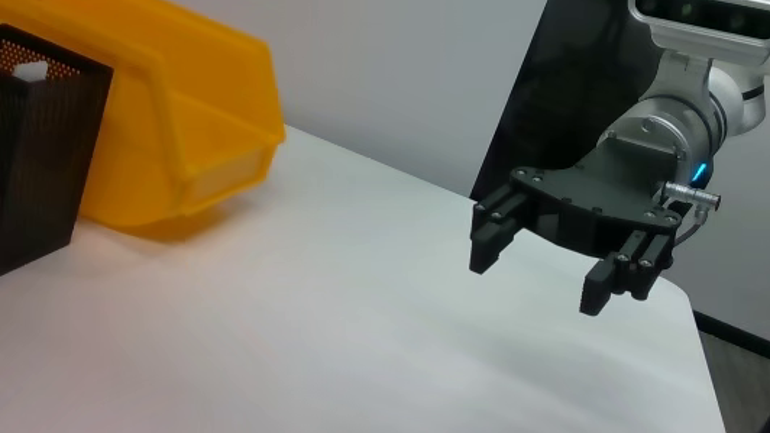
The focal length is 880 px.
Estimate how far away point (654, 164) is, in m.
0.48
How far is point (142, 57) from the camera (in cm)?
50.4
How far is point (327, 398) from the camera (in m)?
0.46
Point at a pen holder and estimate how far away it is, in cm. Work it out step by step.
Location: (36, 160)
Edge pixels: (56, 45), (56, 249)
Span in the image = 249 - 45 = 204 px
Real span ≈ 11.4 cm
Distance = focal length * real span / span in the image = 880 * 11.4 / 204 = 49.2 cm
